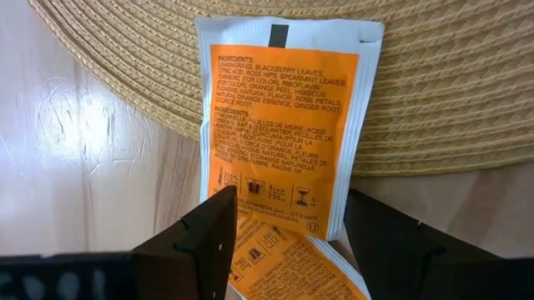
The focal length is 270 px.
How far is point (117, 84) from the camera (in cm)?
12.8
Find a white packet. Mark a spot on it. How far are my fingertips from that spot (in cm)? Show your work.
Where the fingertips would meet: at (294, 199), depth ≈ 11.0 cm
White packet: at (288, 69), depth ≈ 9.2 cm
Ahead = object depth − fingertip depth = 9.2 − 11.0 = -1.8 cm
Right of the fingertips ≈ -0.4 cm
Down from the fingertips ≈ -4.7 cm
Distance = √(ahead² + right² + down²) = √((-1.8)² + (-0.4)² + (-4.7)²) = 5.0 cm
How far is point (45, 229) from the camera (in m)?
0.200
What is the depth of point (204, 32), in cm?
10.2
